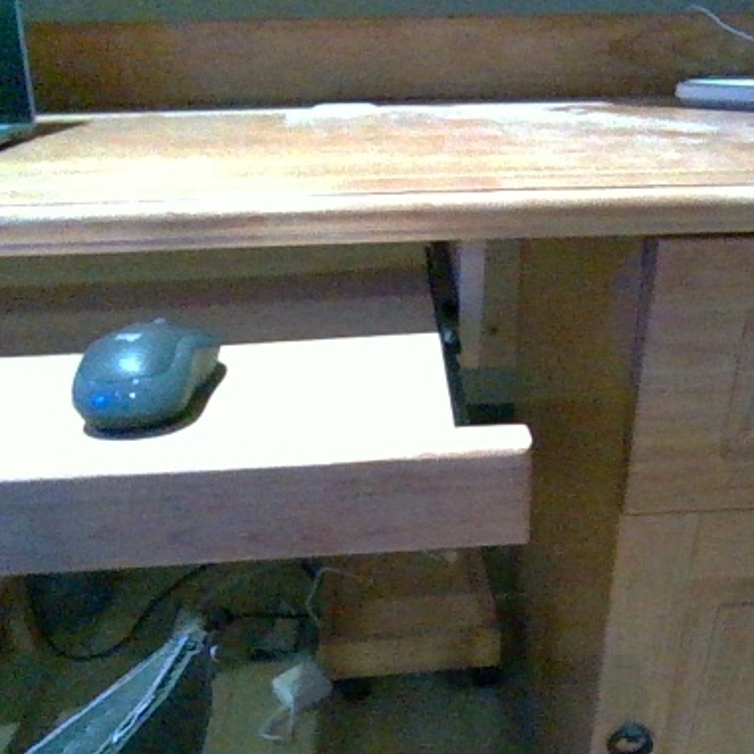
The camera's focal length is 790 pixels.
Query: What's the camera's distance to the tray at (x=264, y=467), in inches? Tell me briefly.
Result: Along the camera's viewing axis, the tray at (x=264, y=467) is 12.2 inches out.
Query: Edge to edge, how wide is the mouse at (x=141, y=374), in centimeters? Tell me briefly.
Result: A gripper closing on the mouse at (x=141, y=374) needs an opening of about 6.0 centimeters.
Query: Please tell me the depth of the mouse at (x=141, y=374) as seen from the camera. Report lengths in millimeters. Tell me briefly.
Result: The mouse at (x=141, y=374) has a depth from the camera of 352 millimeters.
